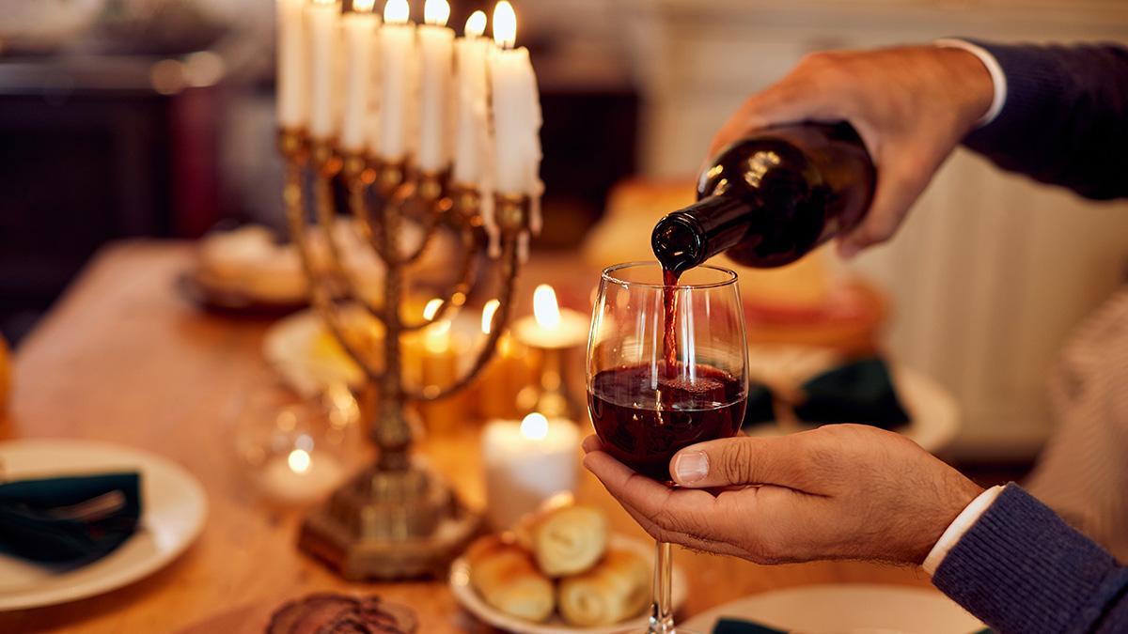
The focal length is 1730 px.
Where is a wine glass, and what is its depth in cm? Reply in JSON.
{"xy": [665, 374], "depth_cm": 85.7}
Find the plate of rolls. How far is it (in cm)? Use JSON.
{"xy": [558, 576], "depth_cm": 101.7}
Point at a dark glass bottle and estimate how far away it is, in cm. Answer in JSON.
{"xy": [771, 197], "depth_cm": 102.8}
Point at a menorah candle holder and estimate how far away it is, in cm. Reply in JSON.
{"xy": [394, 486], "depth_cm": 109.7}
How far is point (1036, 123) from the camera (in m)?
1.184
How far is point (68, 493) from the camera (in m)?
1.073
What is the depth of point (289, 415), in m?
1.246
